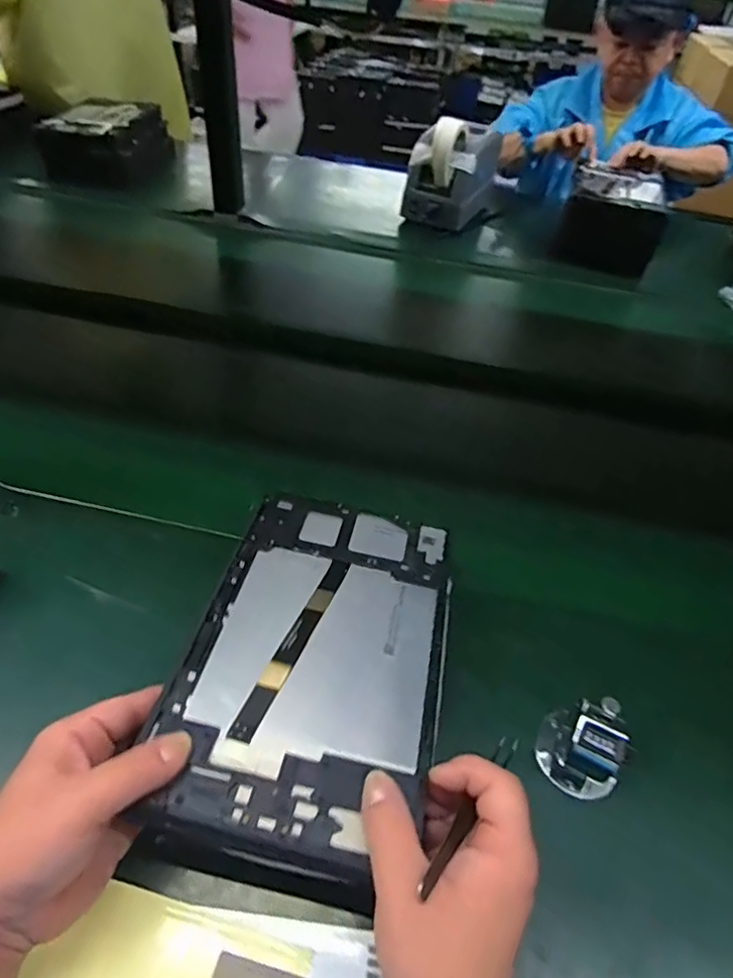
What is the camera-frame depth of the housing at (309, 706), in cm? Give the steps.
Opposite edges: (357, 510), (254, 887)
Actual size across the line of sight ≈ 24.5 cm
Size in pixels = √((357 - 254)² + (887 - 510)²) = 391 px
Focal length ≈ 580 px
Distance from the camera = focal length · actual size / size in pixels = 580 · 24.5 / 391 = 36.3 cm
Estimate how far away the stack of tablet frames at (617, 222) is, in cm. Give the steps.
Opposite edges: (628, 171), (601, 273)
Actual size across the line of sight ≈ 18.4 cm
Size in pixels = √((628 - 601)² + (273 - 171)²) = 106 px
Distance from the camera = focal length · actual size / size in pixels = 580 · 18.4 / 106 = 100.7 cm
